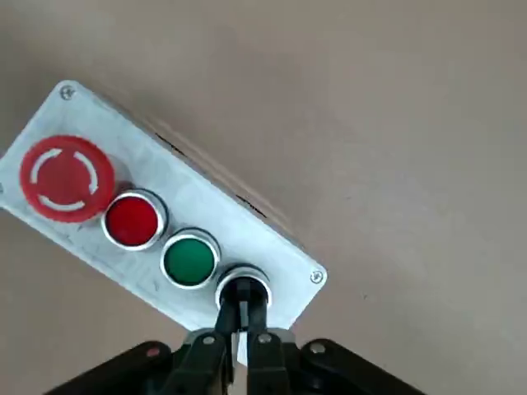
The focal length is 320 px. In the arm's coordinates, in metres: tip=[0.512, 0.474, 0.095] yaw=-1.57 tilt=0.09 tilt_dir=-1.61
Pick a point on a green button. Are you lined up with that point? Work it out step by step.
Green button: at (189, 258)
Where the gripper would land: (243, 259)
Offset right in the picture ≈ -0.027 m
Offset up in the picture ≈ 0.026 m
Picture right, in the arm's axes = (cos(yaw), sin(yaw)) = (cos(-1.57), sin(-1.57)) = (0.001, -1.000)
Picture up, in the arm's axes = (-sin(yaw), cos(yaw)) = (1.000, 0.001)
Move = offset right × picture right + offset up × picture up = -0.027 × (0.001, -1.000) + 0.026 × (1.000, 0.001) = (0.026, 0.027) m
Target = tip + move = (0.512, 0.474) + (0.026, 0.027) = (0.538, 0.501) m
Distance to move = √(0.026² + 0.027²) = 0.037 m
Lined up (within 0.02 m)? 0.037 ≥ 0.02, so no
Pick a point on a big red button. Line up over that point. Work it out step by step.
Big red button: at (67, 174)
Where the gripper would land: (243, 259)
Offset right in the picture ≈ -0.076 m
Offset up in the picture ≈ 0.067 m
Picture right, in the arm's axes = (cos(yaw), sin(yaw)) = (cos(-1.57), sin(-1.57)) = (0.001, -1.000)
Picture up, in the arm's axes = (-sin(yaw), cos(yaw)) = (1.000, 0.001)
Move = offset right × picture right + offset up × picture up = -0.076 × (0.001, -1.000) + 0.067 × (1.000, 0.001) = (0.067, 0.076) m
Target = tip + move = (0.512, 0.474) + (0.067, 0.076) = (0.579, 0.550) m
Distance to move = √(0.067² + 0.076²) = 0.101 m
Lined up to begin with (within 0.02 m)? 0.101 ≥ 0.02, so no
